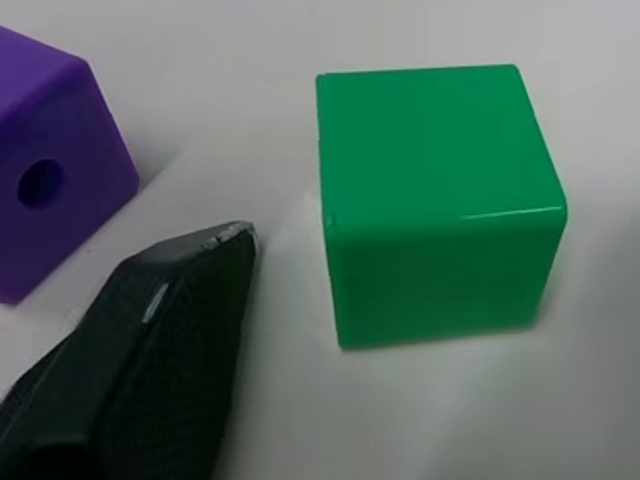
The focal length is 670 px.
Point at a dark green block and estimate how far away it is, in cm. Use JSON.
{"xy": [437, 204], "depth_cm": 8.0}
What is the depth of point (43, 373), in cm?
6.0
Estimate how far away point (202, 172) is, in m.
0.117
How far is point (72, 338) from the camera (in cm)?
6.4
